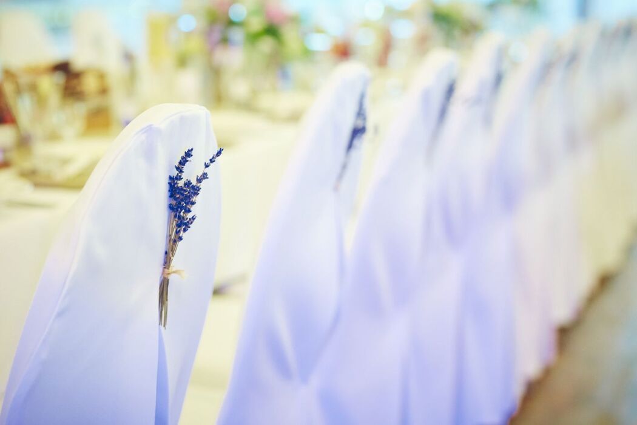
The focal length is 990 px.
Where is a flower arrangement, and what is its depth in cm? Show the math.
Location: (179, 220)
Opposite edges: (159, 323), (191, 148)
Size in pixels = sqrt((191 - 159)^2 + (323 - 148)^2) = 178 px
Physical size: about 27.2 cm
Distance = focal length * physical size / size in pixels = 990 * 27.2 / 178 = 151.3 cm
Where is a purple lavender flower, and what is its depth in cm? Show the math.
Location: (355, 136)
Opposite edges: (337, 188), (364, 92)
Size in pixels = sqrt((364 - 337)^2 + (188 - 92)^2) = 100 px
Physical size: about 18.6 cm
Distance = focal length * physical size / size in pixels = 990 * 18.6 / 100 = 184.1 cm
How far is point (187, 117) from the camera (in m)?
1.492
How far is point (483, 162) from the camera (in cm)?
253.2
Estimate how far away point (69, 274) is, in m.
1.395
